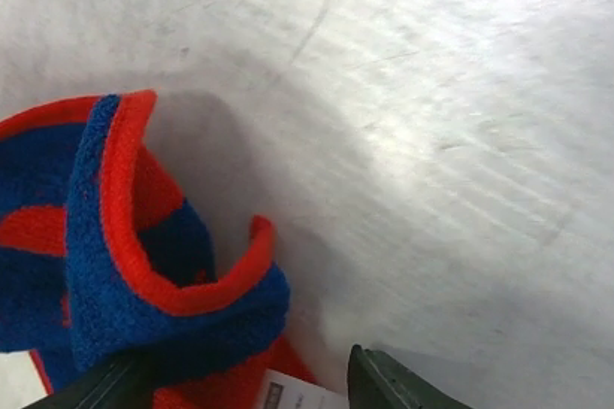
Figure out the distance from the fingertips to the towel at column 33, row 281.
Answer:
about 3.0 inches
